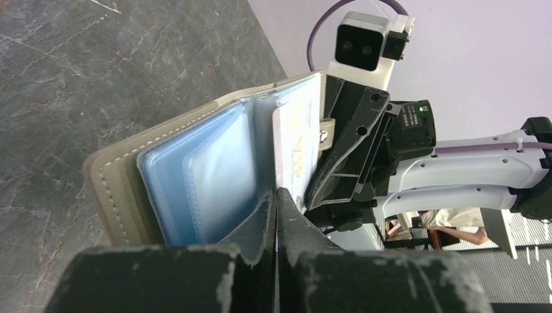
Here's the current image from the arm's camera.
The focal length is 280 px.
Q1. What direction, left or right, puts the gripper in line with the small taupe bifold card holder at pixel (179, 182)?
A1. left

